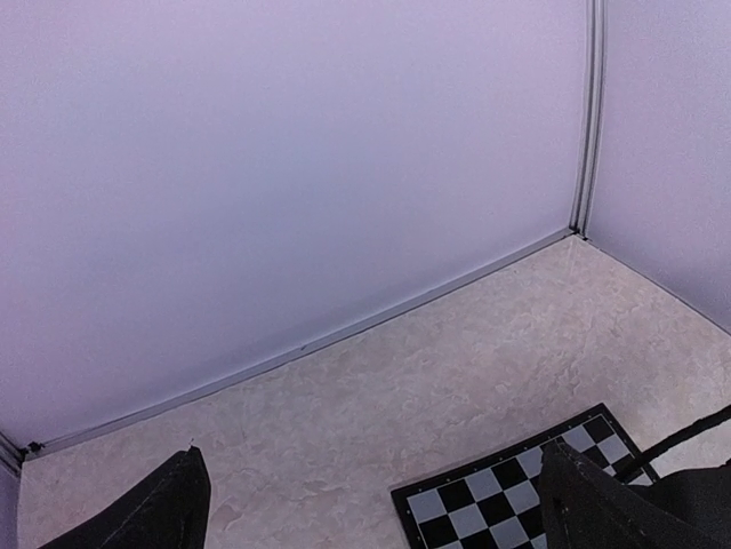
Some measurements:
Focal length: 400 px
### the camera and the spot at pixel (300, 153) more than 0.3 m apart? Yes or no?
Yes

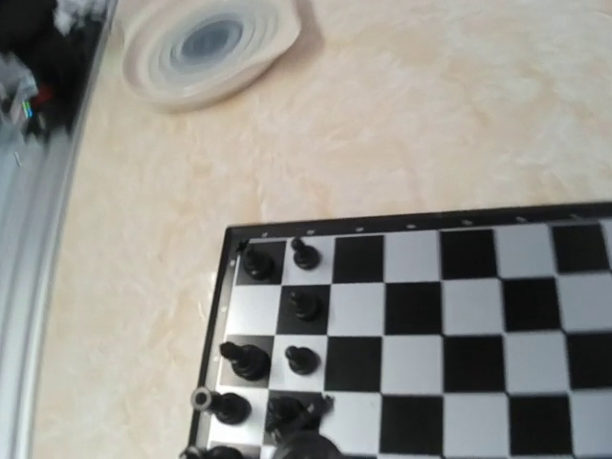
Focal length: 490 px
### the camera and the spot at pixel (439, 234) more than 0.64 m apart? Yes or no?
No

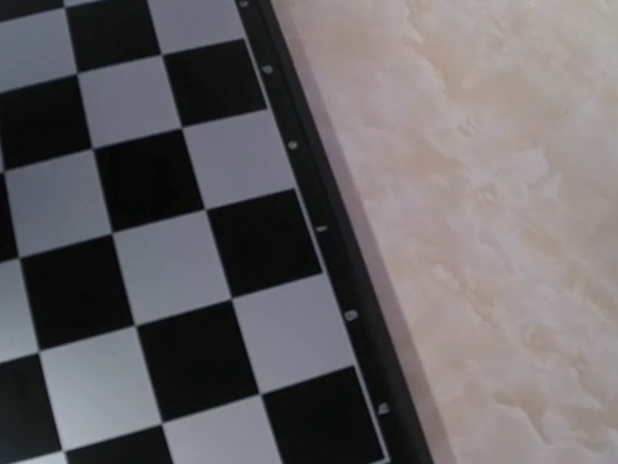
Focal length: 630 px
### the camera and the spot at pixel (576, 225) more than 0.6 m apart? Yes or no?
No

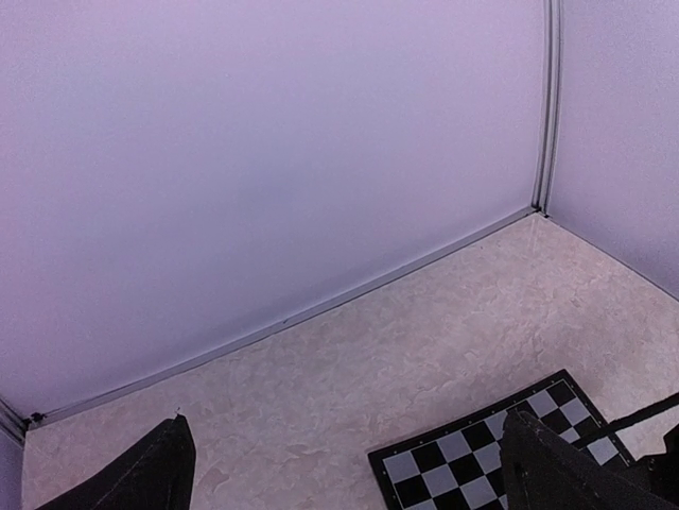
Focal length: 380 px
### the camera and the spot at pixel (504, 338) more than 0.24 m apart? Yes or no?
Yes

